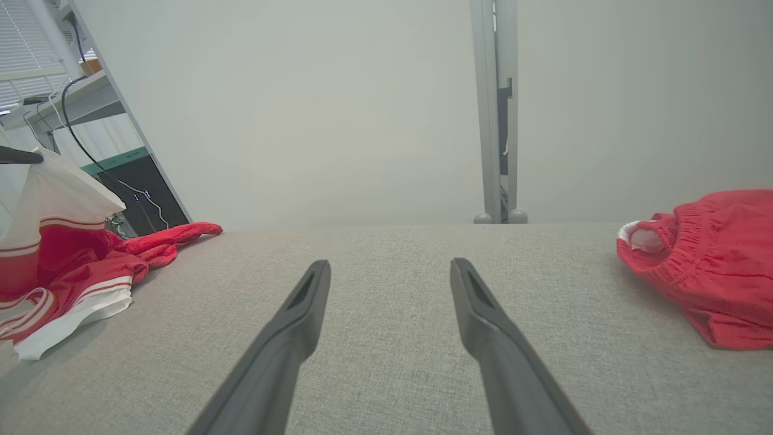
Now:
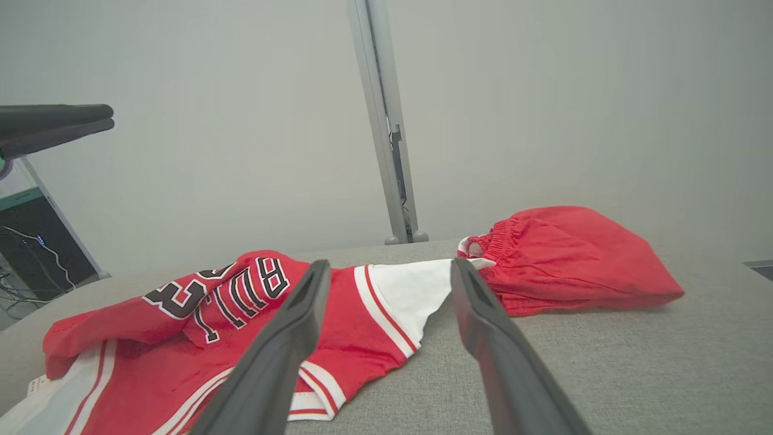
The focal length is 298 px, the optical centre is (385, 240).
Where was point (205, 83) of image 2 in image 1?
[297, 35]
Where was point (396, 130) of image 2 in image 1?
[507, 86]
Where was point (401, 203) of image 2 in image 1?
[500, 179]
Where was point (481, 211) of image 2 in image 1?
[602, 192]
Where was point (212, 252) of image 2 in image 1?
[293, 216]
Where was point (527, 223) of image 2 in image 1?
[733, 211]
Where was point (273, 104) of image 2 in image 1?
[366, 57]
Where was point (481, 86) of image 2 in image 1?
[629, 29]
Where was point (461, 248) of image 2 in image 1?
[623, 235]
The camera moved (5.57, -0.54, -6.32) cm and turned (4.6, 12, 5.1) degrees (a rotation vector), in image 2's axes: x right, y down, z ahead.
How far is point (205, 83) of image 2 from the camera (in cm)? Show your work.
In image 1: (297, 35)
Lens distortion: small
With the camera's turn undone = (297, 35) rotated by (-4.6, -12, -5.1) degrees = (212, 63)
Disparity in y = 63 - 83 = -20 px
Pixels from centre = 63 - 240 = -177 px
Depth = (focal length · move down - pixels from centre · move ahead) / disparity = (298 · (-0.54) - (-177) · (-6.32)) / (-20) = (-160.92 - 1118.64) / (-20) = -1279.56 / (-20) = 64.0 cm
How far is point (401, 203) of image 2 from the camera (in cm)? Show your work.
In image 1: (500, 179)
Lens distortion: small
With the camera's turn undone = (500, 179) rotated by (-4.6, -12, -5.1) degrees = (427, 200)
Disparity in x = 427 - 401 = 26 px
Pixels from centre = 427 - 385 = 42 px
Depth = (focal length · move right - pixels from centre · move ahead) / disparity = (298 · 5.57 - 42 · (-6.32)) / 26 = (1659.86 - (-265.44)) / 26 = 1925.3 / 26 = 74.0 cm
